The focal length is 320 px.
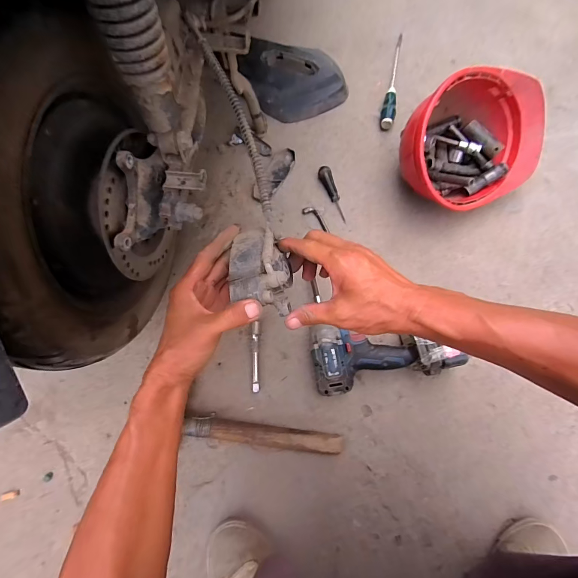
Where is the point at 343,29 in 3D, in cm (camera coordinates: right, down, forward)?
(13.5, -64.2, 78.9)

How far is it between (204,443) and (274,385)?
0.152 metres

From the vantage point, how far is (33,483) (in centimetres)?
53.8

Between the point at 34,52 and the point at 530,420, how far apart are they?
0.805 meters

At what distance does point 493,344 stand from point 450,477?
0.387 m

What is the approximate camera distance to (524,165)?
1.953 ft

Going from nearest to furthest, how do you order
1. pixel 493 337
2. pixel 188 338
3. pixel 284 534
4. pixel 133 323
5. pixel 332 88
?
pixel 493 337 → pixel 188 338 → pixel 133 323 → pixel 284 534 → pixel 332 88

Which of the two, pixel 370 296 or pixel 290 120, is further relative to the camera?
pixel 290 120

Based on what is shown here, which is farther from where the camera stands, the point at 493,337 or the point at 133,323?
the point at 133,323

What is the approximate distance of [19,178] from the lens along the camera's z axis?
0.835ft

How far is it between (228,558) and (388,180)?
72.1cm

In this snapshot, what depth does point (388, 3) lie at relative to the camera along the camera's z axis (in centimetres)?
80.2

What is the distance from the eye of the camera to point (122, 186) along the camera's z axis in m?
0.340

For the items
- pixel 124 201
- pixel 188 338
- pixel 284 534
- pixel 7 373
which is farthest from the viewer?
pixel 284 534

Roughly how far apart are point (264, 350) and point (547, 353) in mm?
425

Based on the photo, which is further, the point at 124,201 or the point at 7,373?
the point at 124,201

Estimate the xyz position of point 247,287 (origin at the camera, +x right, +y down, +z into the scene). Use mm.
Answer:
(-42, -2, 323)

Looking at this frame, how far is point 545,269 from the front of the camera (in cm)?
61.0

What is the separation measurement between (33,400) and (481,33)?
125.5 centimetres

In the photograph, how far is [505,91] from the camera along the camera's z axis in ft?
1.816

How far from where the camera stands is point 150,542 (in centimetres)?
28.5

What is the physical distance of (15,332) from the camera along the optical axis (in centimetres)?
27.4

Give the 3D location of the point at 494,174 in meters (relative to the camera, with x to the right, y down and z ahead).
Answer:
(0.383, -0.213, 0.593)
